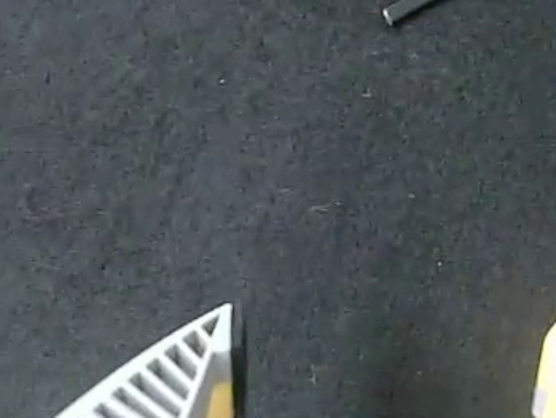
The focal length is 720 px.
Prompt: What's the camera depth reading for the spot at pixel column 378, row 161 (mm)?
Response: ~185 mm.

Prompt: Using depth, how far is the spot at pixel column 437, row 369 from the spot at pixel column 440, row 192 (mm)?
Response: ~44 mm.

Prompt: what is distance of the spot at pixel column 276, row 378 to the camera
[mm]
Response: ~169 mm.

